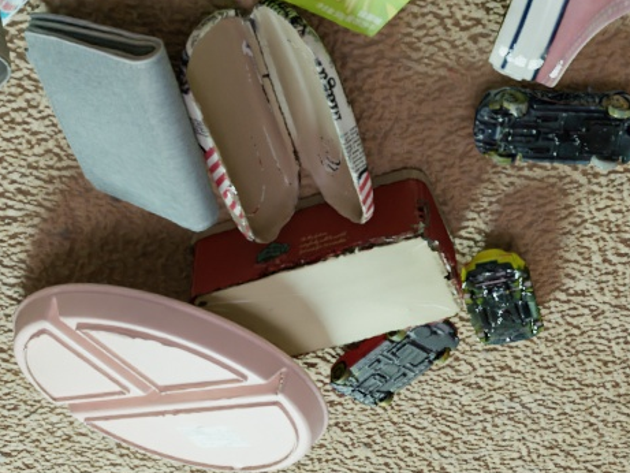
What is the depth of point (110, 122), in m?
0.711
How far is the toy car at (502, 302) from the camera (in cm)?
86.0
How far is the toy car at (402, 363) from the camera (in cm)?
89.6
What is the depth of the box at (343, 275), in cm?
81.5
